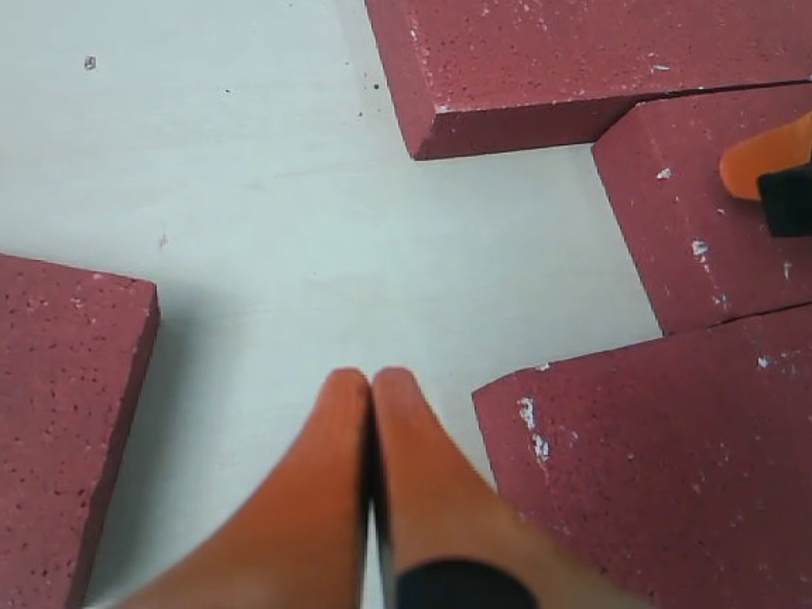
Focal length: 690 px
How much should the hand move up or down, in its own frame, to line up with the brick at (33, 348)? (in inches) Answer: 2.2 in down.
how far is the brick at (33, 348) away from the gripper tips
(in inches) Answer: 7.1 in.
